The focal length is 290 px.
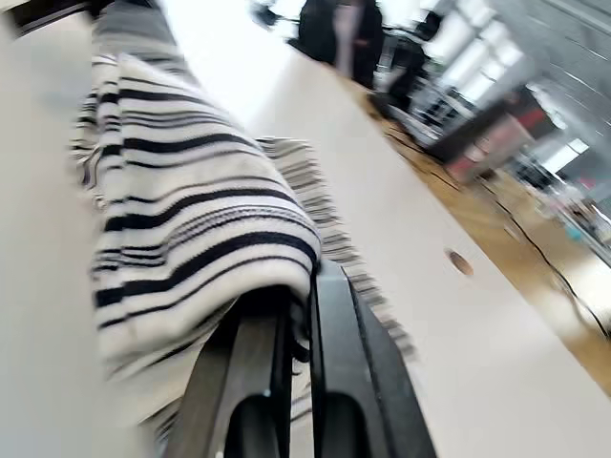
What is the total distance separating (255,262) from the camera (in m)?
0.073

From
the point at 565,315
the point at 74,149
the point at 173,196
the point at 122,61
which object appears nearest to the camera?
the point at 173,196

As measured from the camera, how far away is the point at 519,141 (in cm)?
68.9

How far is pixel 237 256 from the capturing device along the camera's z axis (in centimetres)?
7.5

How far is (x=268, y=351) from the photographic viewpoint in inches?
2.41

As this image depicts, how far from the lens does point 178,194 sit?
0.315ft

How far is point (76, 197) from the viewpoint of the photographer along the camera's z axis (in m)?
0.166

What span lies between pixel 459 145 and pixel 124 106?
0.851 m

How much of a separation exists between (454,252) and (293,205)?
363 millimetres

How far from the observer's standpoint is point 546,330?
384 millimetres

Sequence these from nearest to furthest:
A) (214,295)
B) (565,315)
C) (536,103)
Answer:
(214,295)
(565,315)
(536,103)

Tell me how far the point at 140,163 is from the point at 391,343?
0.101m

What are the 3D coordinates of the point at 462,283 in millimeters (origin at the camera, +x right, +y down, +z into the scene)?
(188, 43, 341)

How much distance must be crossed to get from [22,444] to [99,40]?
0.215 metres

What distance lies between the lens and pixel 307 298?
0.075 metres

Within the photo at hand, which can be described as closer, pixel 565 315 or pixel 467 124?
pixel 565 315

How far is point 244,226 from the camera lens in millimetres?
81

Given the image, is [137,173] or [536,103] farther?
[536,103]

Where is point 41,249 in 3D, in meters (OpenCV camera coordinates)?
(-0.126, 0.001, 0.139)

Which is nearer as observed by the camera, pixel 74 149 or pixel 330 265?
pixel 330 265

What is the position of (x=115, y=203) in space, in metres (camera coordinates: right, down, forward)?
(-0.068, -0.016, 0.105)

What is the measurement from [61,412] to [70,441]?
0.036ft

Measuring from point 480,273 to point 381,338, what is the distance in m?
0.395
